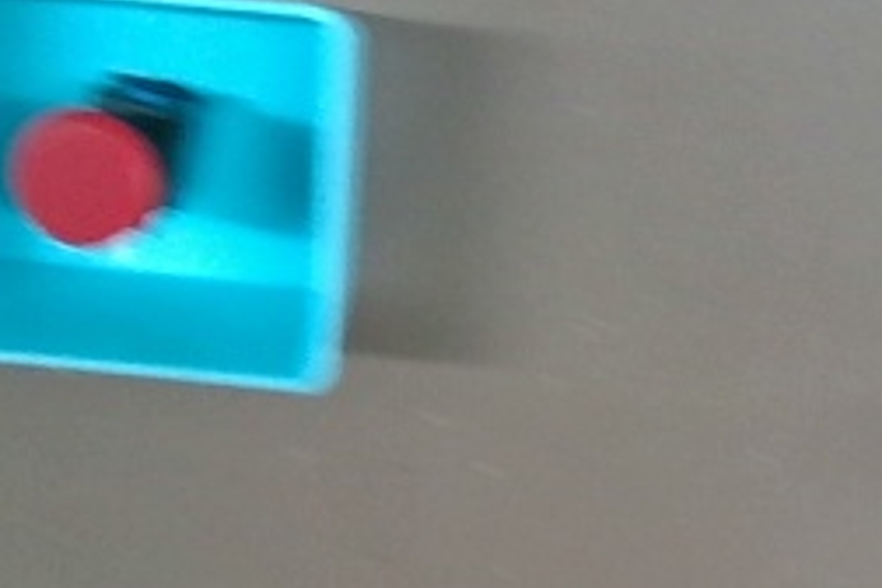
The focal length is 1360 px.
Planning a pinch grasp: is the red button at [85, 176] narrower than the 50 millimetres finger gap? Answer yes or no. yes
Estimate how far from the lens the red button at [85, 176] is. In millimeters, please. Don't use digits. three hundred sixty millimetres
